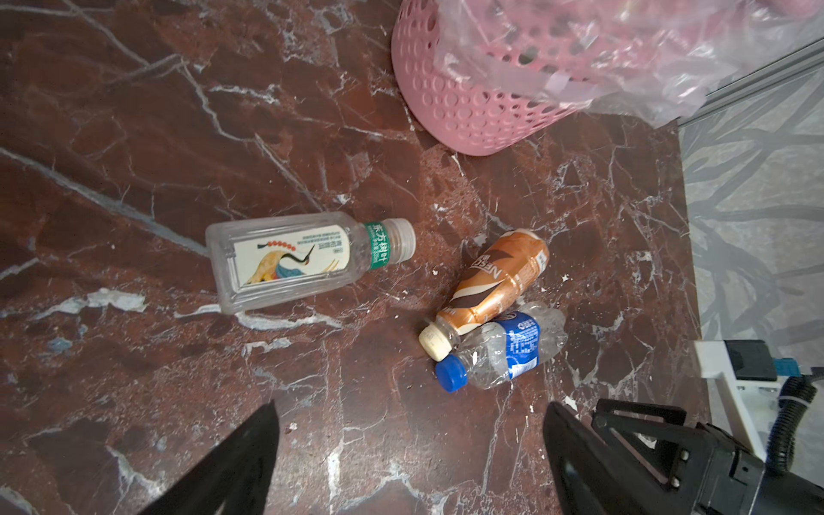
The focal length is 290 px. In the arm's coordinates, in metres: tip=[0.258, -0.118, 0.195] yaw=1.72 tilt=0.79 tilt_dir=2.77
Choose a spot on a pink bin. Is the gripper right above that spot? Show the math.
Pink bin: pixel (468, 112)
Spot straight below the gripper: (314, 358)
Error right in the image ≈ 0.123 m
Error up in the image ≈ 0.219 m
Image right, in the arm's axes = (cos(yaw), sin(yaw)) = (cos(1.72), sin(1.72)) = (-0.149, 0.989)
Image up, in the arm's axes = (-sin(yaw), cos(yaw)) = (-0.989, -0.149)
Move = error right × image right + error up × image up = 0.123 × (-0.149, 0.989) + 0.219 × (-0.989, -0.149) = (-0.235, 0.089) m
New position = tip + move = (0.258, -0.118) + (-0.235, 0.089) = (0.023, -0.029) m
Length of the move = √((-0.235)² + 0.089²) = 0.251 m
Lined up (within 0.02 m)? 0.251 ≥ 0.02, so no
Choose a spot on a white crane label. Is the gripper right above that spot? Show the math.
White crane label: pixel (294, 261)
Spot straight below the gripper: (314, 358)
Error right in the image ≈ -0.027 m
Error up in the image ≈ 0.069 m
Image right, in the arm's axes = (cos(yaw), sin(yaw)) = (cos(1.72), sin(1.72)) = (-0.149, 0.989)
Image up, in the arm's axes = (-sin(yaw), cos(yaw)) = (-0.989, -0.149)
Move = error right × image right + error up × image up = -0.027 × (-0.149, 0.989) + 0.069 × (-0.989, -0.149) = (-0.064, -0.037) m
New position = tip + move = (0.258, -0.118) + (-0.064, -0.037) = (0.194, -0.155) m
Length of the move = √((-0.064)² + (-0.037)²) = 0.074 m
Lined up (within 0.02 m)? 0.074 ≥ 0.02, so no
